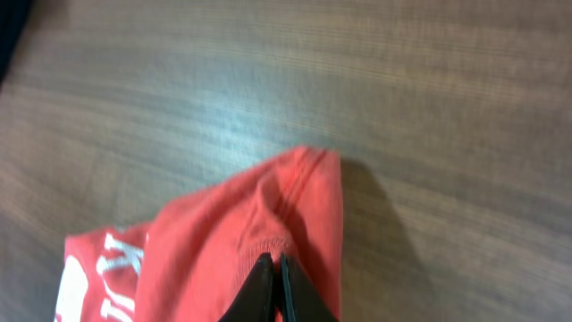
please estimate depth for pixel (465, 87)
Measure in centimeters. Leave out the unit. 15.5
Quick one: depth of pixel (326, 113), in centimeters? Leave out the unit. 18.3
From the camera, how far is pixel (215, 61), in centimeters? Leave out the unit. 22.3
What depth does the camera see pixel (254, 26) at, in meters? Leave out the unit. 0.214
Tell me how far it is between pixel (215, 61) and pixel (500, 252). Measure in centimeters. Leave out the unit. 21.5
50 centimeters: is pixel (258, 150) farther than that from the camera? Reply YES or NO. NO.
